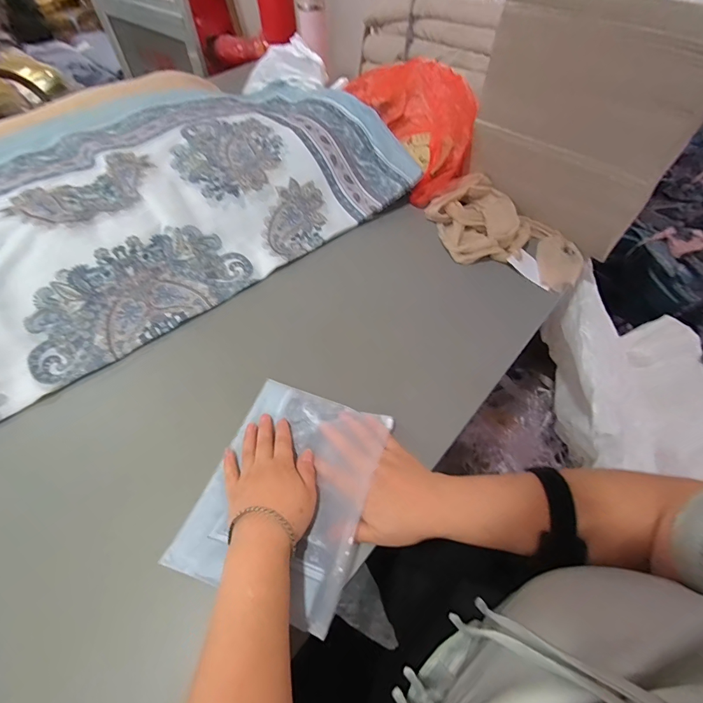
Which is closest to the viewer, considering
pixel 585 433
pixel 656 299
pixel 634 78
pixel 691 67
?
pixel 691 67

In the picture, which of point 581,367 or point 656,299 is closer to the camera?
point 581,367

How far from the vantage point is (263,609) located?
0.895 ft

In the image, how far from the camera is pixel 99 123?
71.0cm

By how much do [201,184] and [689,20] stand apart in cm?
66.4

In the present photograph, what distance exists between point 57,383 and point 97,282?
0.149 meters

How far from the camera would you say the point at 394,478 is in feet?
1.221

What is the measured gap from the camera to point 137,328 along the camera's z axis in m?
0.522

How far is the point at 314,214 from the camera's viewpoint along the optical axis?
2.145ft

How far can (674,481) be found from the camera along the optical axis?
0.315 meters

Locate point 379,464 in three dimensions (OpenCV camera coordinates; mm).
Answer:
(29, 120, 386)

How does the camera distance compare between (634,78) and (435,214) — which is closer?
(634,78)

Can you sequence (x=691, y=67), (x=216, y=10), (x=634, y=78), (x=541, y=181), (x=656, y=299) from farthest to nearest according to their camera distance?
1. (x=216, y=10)
2. (x=656, y=299)
3. (x=541, y=181)
4. (x=634, y=78)
5. (x=691, y=67)

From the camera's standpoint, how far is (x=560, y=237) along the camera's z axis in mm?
606

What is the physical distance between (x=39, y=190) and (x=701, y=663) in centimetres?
88.5

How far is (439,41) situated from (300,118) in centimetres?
75.9

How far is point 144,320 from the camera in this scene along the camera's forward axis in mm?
530

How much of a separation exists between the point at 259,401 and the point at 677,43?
64.1 centimetres

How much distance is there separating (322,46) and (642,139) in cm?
72.6

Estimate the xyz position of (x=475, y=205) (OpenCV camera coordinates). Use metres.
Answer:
(0.222, -0.261, 0.651)

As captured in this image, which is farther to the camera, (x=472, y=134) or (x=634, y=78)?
(x=472, y=134)

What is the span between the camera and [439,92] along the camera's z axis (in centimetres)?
67.3

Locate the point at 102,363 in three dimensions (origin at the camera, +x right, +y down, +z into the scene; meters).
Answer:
(-0.337, 0.016, 0.491)
